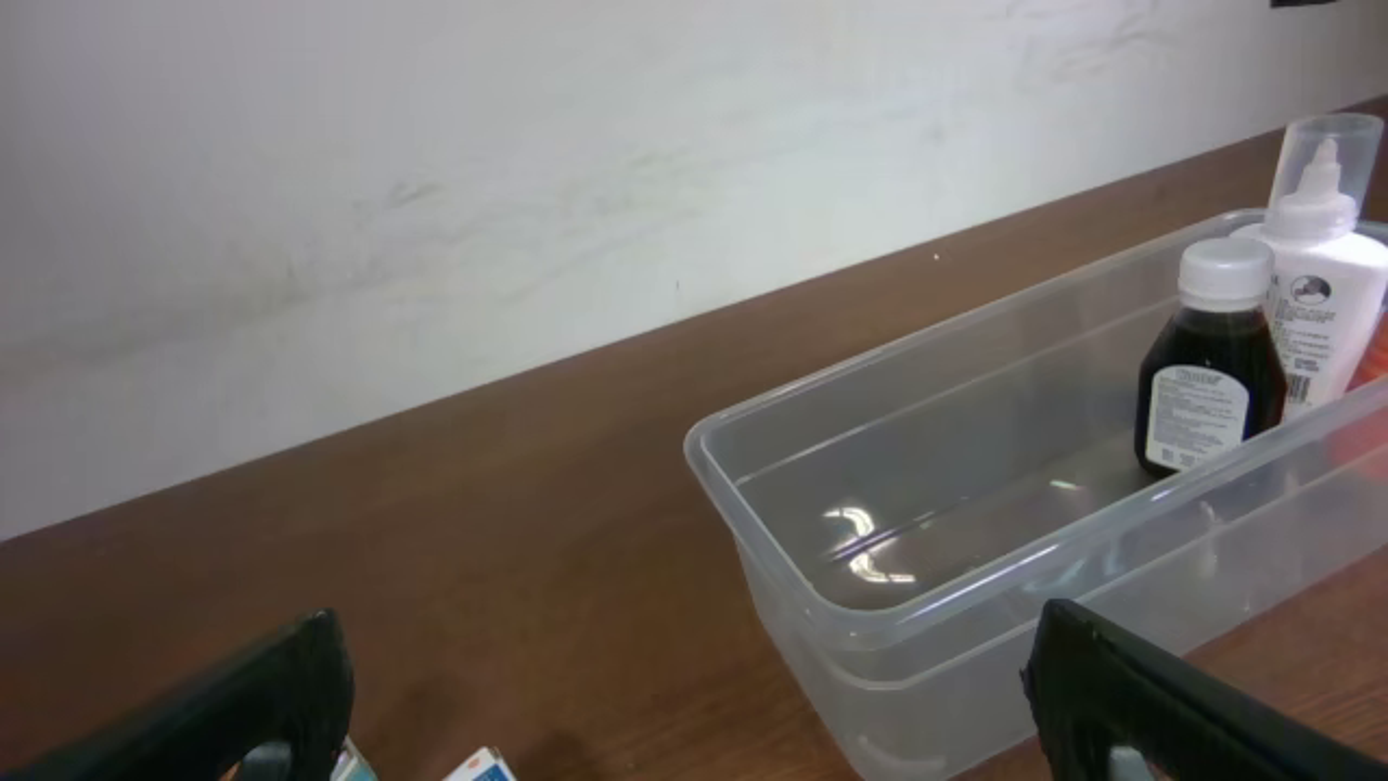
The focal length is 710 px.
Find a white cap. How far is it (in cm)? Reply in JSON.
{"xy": [1226, 263], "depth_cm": 27.7}
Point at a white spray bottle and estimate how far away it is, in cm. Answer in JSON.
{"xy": [1328, 289], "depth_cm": 30.3}
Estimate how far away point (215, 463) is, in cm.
58.6
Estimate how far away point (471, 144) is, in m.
0.540
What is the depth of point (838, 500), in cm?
33.1
